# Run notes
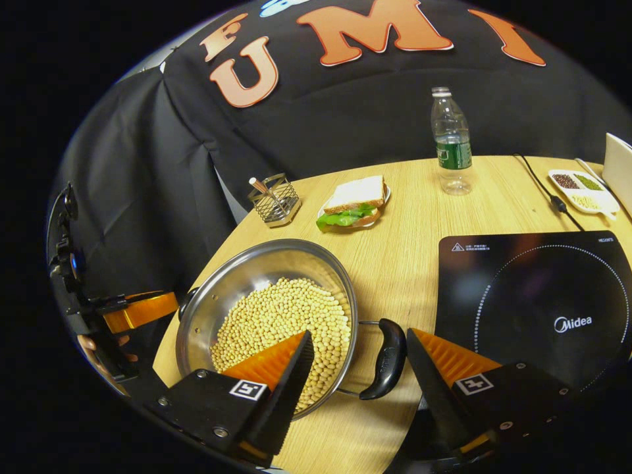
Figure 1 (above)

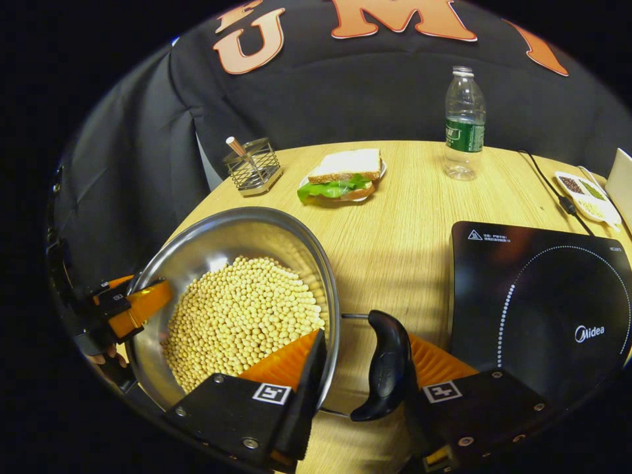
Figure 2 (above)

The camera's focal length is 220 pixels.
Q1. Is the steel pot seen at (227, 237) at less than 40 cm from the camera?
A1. Yep.

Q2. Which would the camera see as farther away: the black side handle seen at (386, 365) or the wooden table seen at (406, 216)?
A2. The wooden table.

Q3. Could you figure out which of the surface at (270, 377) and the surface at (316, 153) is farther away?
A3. The surface at (316, 153).

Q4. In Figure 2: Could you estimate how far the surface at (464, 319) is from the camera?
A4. 10.7 cm.

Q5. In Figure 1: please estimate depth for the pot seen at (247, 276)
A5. 32.3 cm.

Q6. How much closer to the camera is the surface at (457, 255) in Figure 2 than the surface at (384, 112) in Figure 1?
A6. 33.9 cm.

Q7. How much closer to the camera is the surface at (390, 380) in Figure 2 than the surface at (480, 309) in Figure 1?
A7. 5.2 cm.

